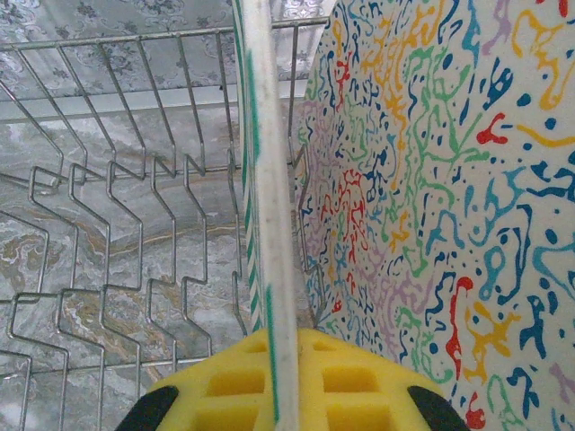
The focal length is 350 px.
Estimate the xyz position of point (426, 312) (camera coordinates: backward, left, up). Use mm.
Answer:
(-158, -62, -44)

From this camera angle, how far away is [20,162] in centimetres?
31.9

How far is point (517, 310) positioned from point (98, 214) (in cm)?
31.0

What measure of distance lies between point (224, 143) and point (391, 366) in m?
0.288

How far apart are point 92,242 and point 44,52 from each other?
17.4 centimetres

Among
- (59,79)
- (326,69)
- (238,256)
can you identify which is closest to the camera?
(326,69)

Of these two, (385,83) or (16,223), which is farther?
(16,223)

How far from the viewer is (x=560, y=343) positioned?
0.331 ft

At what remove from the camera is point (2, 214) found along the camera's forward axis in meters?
0.303

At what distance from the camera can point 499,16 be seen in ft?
0.382

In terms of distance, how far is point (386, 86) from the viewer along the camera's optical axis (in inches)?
7.11

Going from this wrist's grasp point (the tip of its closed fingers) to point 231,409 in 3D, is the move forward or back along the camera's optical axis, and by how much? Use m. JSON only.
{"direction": "back", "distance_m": 0.035}

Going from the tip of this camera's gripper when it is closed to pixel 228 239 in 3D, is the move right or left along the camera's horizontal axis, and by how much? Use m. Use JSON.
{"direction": "left", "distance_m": 0.052}

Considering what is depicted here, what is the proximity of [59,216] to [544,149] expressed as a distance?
340 mm

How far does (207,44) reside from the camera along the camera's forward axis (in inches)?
12.46

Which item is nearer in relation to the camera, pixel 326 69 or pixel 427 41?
pixel 427 41

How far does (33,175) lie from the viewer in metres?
0.305

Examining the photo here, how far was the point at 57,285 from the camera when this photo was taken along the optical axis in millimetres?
285

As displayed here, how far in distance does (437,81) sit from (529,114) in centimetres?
4.7

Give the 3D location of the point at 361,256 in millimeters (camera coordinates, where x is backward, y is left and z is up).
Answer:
(-214, -44, -25)

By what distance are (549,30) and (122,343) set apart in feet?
1.016

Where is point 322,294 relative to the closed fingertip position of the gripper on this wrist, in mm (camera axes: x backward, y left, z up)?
(-172, -24, -24)

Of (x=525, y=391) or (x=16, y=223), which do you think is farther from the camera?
(x=16, y=223)

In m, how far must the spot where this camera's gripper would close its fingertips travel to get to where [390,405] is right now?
0.039

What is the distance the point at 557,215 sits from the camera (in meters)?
0.101

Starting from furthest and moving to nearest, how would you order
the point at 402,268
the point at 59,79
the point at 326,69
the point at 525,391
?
the point at 59,79 → the point at 326,69 → the point at 402,268 → the point at 525,391

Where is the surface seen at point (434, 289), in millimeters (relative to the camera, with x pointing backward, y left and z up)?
(-153, -64, -32)
